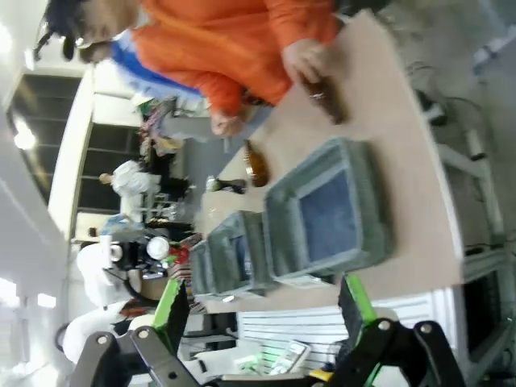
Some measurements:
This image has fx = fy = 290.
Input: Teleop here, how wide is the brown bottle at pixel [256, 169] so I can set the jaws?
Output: 6.4 centimetres
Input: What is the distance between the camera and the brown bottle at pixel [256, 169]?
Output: 87.7 centimetres
